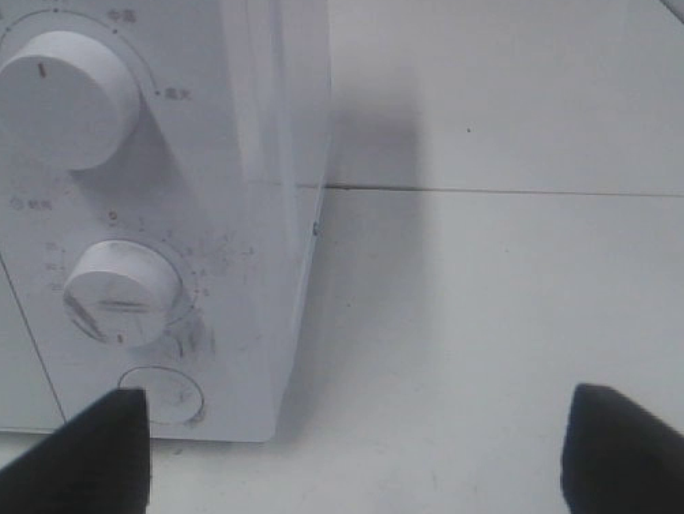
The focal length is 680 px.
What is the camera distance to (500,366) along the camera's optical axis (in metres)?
0.37

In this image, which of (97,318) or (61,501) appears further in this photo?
(97,318)

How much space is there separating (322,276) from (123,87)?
0.24 meters

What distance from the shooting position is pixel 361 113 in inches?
24.20

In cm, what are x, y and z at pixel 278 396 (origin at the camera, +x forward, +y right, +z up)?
(30.5, -2.8, -6.2)

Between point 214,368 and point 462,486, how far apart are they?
12.5cm

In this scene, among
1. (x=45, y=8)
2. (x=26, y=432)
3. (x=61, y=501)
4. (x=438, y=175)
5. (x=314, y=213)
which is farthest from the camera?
(x=438, y=175)

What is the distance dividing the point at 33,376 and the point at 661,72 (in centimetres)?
65.3

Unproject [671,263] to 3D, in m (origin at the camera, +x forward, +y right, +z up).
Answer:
(0.443, 0.215, -0.004)

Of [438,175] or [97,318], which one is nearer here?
[97,318]

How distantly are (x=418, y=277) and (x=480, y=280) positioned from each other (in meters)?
0.04

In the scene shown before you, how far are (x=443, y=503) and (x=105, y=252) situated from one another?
179 millimetres

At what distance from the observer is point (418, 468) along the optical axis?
0.32m

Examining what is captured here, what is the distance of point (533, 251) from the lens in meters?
0.45

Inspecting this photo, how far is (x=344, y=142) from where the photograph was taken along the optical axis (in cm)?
56.9

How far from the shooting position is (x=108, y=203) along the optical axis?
23.3 cm

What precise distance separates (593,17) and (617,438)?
33.37 inches

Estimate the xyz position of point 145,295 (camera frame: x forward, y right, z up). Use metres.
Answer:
(0.235, -0.067, -0.013)

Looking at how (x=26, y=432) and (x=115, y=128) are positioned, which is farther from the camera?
(x=26, y=432)

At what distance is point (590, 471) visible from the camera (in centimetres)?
10.8

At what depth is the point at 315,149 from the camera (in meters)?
0.42

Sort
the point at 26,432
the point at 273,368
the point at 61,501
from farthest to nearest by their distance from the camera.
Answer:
the point at 26,432, the point at 273,368, the point at 61,501

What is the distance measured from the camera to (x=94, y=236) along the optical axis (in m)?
0.24
